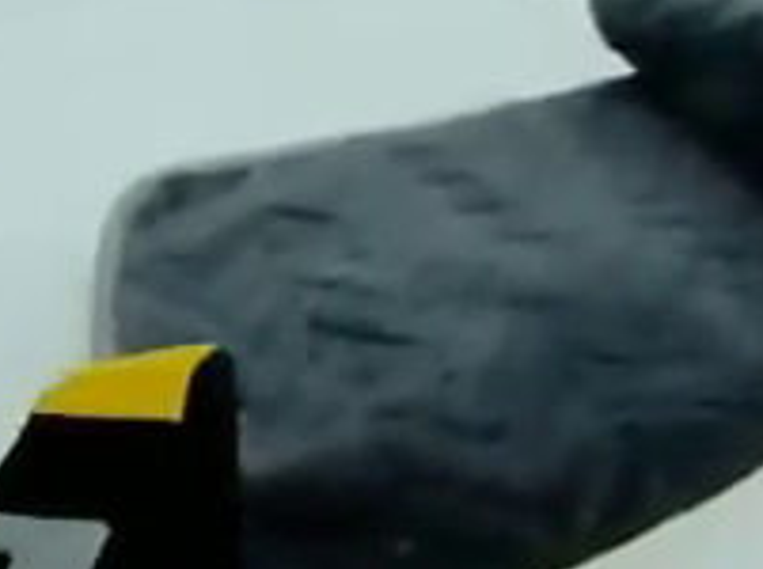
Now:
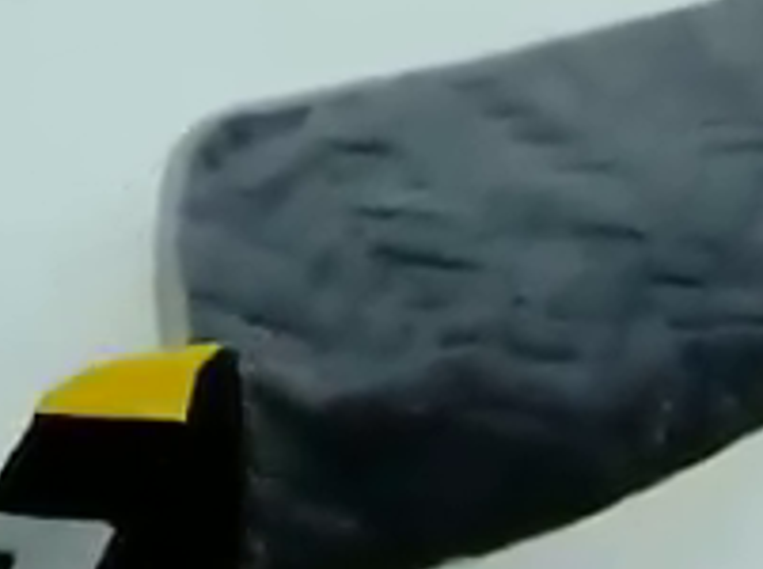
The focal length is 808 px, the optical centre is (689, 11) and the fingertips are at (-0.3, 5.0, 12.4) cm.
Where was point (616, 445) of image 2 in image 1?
[547, 526]
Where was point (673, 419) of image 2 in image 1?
[605, 500]
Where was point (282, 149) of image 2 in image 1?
[220, 212]
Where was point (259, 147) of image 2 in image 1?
[197, 208]
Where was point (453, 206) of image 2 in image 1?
[390, 277]
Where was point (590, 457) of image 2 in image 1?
[522, 536]
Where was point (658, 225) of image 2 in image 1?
[592, 300]
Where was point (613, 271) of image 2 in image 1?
[543, 347]
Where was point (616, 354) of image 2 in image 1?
[545, 434]
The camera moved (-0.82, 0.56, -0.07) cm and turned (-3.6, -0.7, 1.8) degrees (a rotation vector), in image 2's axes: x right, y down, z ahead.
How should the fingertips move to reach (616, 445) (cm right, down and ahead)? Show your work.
Same point in image 1: (547, 526)
Lens distortion: too large to triangulate
Estimated depth ≈ 13.3 cm
Right of the camera ≈ -1.3 cm
Down from the camera ≈ 8.0 cm
From the fingertips = (right, down, depth) − fingertips = (-1.3, 8.0, 13.3) − (-0.3, 5.0, 12.4) = (-1.0, 3.0, 0.9) cm
Would closing now pinch that exact spot? no
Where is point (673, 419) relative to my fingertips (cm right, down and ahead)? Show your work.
Same point in image 1: (605, 500)
Lens distortion: too large to triangulate
Estimated depth ≈ 14.0 cm
Right of the camera ≈ -0.3 cm
Down from the camera ≈ 7.8 cm
From the fingertips = (right, down, depth) − fingertips = (-0.3, 7.8, 14.0) − (-0.3, 5.0, 12.4) = (0.0, 2.8, 1.6) cm
Would closing now pinch that exact spot? no
